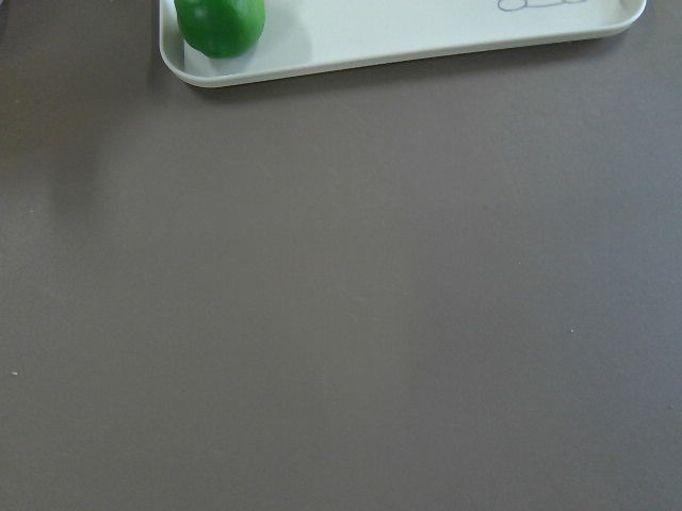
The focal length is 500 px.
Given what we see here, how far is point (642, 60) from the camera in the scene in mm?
309

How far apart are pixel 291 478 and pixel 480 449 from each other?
9.0 centimetres

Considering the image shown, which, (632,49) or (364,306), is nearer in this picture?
(364,306)

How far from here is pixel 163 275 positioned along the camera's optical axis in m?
0.269

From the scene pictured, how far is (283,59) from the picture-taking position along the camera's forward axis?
315mm

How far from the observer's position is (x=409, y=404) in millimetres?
242

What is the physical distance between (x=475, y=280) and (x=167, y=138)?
198 millimetres

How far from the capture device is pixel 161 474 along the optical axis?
9.23 inches

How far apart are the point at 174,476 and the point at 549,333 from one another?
197mm

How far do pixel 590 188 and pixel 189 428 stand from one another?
250mm

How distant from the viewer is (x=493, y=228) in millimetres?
273

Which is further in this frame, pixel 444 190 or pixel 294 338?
pixel 444 190

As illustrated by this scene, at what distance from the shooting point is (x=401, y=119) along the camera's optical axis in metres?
0.299

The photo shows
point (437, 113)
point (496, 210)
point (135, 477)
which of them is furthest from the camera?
point (437, 113)

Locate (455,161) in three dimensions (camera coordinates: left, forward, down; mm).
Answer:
(-66, 288, -57)

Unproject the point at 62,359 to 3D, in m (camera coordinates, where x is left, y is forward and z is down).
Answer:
(0.144, 0.255, 0.052)

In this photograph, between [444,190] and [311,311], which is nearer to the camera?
[311,311]

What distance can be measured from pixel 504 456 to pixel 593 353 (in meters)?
0.068

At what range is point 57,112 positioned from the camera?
0.309 m

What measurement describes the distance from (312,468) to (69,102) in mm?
264

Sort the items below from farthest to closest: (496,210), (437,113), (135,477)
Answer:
(437,113) → (496,210) → (135,477)

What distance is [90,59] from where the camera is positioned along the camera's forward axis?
1.060ft

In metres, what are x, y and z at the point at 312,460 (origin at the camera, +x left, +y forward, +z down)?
(0.014, 0.235, 0.096)
